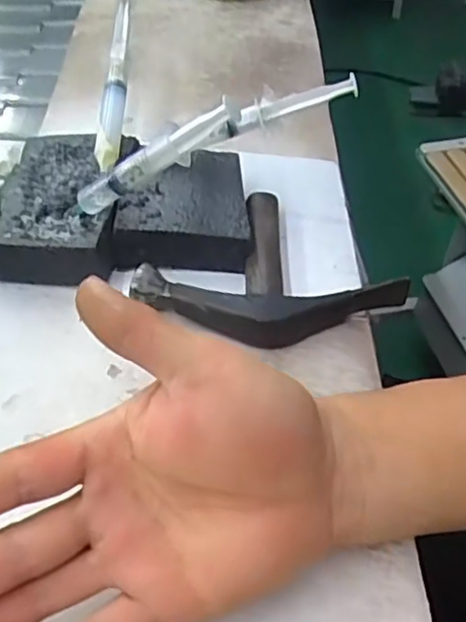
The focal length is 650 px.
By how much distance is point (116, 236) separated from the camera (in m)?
0.41

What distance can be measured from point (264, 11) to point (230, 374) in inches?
22.97

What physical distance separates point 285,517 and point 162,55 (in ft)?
1.61

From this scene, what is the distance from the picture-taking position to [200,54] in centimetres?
62.6

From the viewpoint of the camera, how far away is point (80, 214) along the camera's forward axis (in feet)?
1.38

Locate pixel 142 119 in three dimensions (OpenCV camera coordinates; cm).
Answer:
(-7.6, -16.3, 55.3)

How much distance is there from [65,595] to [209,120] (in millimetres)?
246

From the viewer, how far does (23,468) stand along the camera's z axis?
0.810 ft

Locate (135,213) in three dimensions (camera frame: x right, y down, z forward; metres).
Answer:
(-0.063, -0.064, 0.424)

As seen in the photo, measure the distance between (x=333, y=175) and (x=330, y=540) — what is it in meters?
0.32

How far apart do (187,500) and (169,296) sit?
15.3 cm

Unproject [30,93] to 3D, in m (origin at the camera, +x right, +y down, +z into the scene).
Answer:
(-0.218, -0.236, 0.710)

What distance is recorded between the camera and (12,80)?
735 mm

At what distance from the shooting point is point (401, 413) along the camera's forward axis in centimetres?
29.7

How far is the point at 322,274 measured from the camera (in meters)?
0.44

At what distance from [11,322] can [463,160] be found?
0.79 m

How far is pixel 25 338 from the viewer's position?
39.4 centimetres

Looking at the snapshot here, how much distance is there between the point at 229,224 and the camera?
422mm
